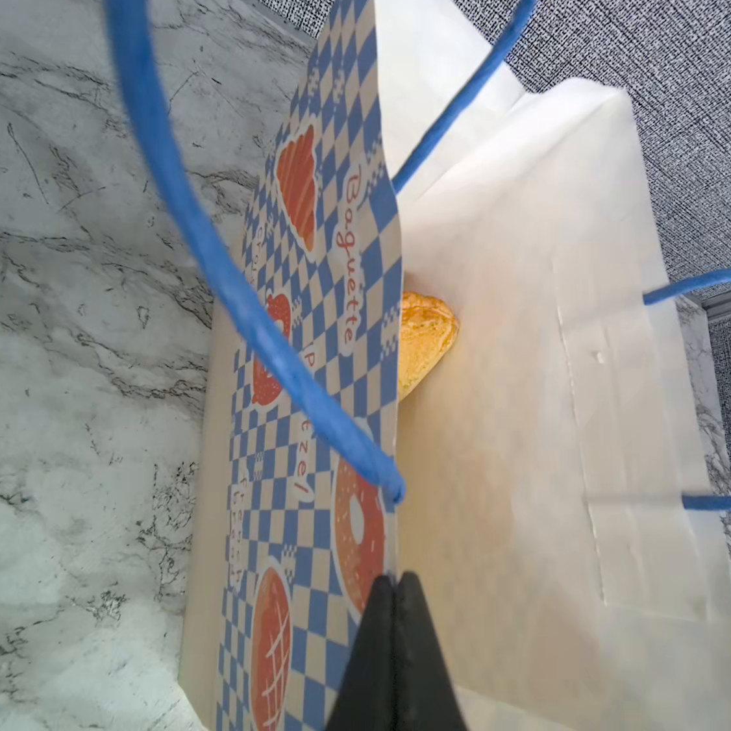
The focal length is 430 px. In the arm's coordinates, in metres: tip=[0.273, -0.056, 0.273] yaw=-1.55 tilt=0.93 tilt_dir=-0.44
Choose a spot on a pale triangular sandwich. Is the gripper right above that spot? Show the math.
Pale triangular sandwich: pixel (430, 323)
Going straight down, the gripper lands at: (306, 576)
Error right in the image ~ 0.104 m
Error up in the image ~ 0.121 m
Image right, in the arm's axes = (cos(yaw), sin(yaw)) = (cos(-1.55), sin(-1.55)) = (0.021, -1.000)
Image up, in the arm's axes = (-sin(yaw), cos(yaw)) = (1.000, 0.021)
Move = error right * image right + error up * image up = 0.104 * (0.021, -1.000) + 0.121 * (1.000, 0.021) = (0.123, -0.101) m
New position = tip + move = (0.273, -0.056) + (0.123, -0.101) = (0.396, -0.157) m
Distance to move = sqrt(0.123**2 + (-0.101)**2) = 0.159 m
Lined up (within 0.02 m)? 0.159 >= 0.02, so no
